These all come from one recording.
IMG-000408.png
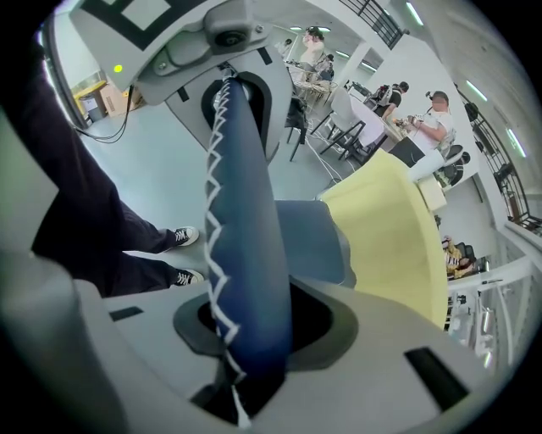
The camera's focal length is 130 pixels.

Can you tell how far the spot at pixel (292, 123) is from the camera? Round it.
Approximately 34 inches

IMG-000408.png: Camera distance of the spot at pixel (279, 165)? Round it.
Approximately 50 inches

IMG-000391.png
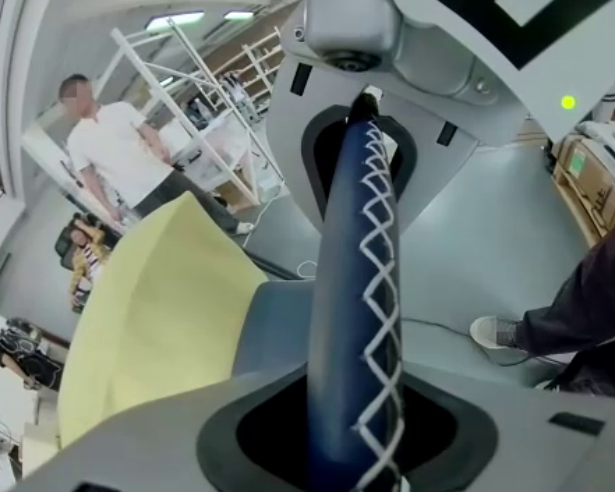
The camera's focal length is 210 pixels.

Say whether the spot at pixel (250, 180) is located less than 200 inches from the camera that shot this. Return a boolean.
True

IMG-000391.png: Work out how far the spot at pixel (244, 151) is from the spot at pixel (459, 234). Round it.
Approximately 72 inches

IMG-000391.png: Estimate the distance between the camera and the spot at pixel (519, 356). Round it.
Approximately 18 inches

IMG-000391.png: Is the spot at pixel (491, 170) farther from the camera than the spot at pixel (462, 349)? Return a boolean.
True

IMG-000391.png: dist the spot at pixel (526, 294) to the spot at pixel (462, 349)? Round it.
Approximately 14 inches

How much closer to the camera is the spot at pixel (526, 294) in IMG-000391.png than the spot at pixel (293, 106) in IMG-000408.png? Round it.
7 inches

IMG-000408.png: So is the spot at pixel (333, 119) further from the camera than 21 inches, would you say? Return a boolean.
True

